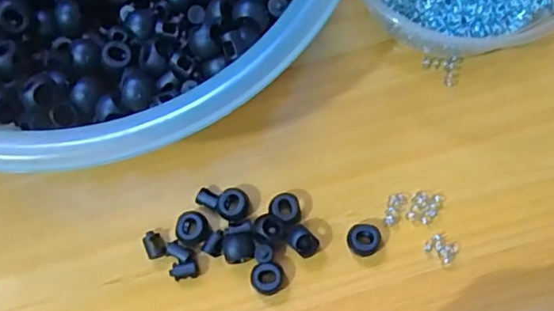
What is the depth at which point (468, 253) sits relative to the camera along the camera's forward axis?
0.303m

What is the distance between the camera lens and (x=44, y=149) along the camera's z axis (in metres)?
0.236

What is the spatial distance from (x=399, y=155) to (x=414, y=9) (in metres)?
0.078

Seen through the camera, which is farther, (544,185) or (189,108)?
(544,185)

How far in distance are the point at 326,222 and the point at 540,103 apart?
0.454 ft

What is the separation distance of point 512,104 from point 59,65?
24.3 cm

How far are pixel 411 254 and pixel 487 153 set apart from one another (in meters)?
0.072

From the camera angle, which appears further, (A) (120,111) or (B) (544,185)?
(B) (544,185)

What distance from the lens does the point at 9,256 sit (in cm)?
31.2

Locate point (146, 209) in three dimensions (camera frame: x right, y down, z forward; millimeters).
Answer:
(-72, 30, 316)

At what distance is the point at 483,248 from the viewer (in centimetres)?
30.3

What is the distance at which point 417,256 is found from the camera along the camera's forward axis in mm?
302

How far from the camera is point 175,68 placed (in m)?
0.281

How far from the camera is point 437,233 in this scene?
306 millimetres

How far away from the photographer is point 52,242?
0.313 metres

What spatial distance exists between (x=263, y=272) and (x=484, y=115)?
0.152m

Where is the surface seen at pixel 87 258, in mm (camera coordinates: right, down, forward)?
(-103, 56, 310)

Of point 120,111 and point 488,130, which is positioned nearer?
point 120,111

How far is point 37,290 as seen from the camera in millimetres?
306

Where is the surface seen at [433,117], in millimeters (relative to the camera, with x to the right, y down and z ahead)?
(89, -21, 326)

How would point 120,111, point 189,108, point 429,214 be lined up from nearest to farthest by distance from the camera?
point 189,108
point 120,111
point 429,214

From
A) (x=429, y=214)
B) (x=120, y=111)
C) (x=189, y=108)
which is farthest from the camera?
(x=429, y=214)

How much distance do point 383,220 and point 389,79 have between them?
8.3cm
